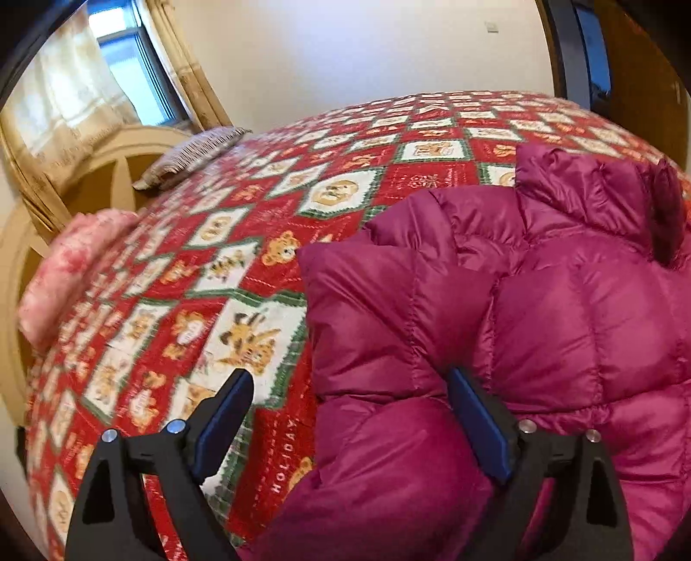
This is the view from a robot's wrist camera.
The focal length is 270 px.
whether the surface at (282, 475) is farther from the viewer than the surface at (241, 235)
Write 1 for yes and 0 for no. 0
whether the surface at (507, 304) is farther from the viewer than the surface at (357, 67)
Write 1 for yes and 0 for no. 0
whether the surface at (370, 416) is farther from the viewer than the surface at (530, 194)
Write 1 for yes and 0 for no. 0
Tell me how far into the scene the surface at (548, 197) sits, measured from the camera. 13.5 cm
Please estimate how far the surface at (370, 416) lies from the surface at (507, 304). 7.3 cm
